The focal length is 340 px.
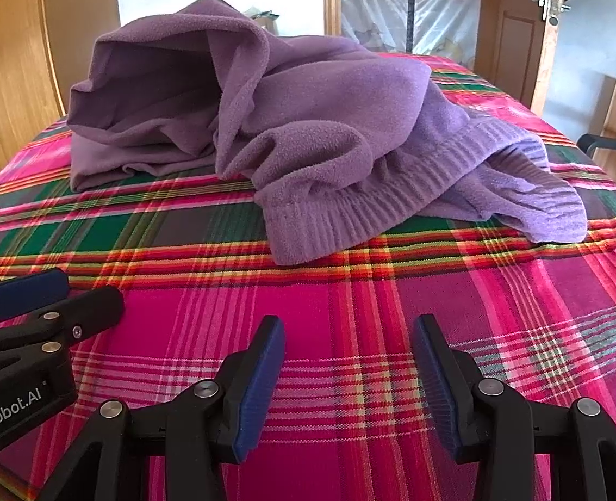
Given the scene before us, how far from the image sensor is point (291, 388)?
0.378 ft

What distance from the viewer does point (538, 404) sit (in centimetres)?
6.5

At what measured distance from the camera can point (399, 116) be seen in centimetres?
15.0

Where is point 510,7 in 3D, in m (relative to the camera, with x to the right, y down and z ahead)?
(0.751, -0.954, 0.869)

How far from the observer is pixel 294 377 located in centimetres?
11.8

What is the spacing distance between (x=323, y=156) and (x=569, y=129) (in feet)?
4.833

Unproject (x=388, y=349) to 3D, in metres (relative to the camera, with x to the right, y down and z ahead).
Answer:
(0.030, 0.038, 0.123)

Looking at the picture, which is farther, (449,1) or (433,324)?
(449,1)

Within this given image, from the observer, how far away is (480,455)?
2.32 inches

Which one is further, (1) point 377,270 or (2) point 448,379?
(1) point 377,270

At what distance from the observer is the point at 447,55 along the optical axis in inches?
58.94

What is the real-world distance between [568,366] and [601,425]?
6.7cm

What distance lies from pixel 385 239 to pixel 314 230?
0.039 metres

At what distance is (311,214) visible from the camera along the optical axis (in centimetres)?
15.8

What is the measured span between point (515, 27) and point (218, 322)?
132.8cm

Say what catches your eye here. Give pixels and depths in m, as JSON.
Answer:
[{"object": "ribbed hem", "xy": [322, 223], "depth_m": 0.159}]

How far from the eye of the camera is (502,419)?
0.059 metres

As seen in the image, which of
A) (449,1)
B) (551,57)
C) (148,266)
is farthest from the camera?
(449,1)
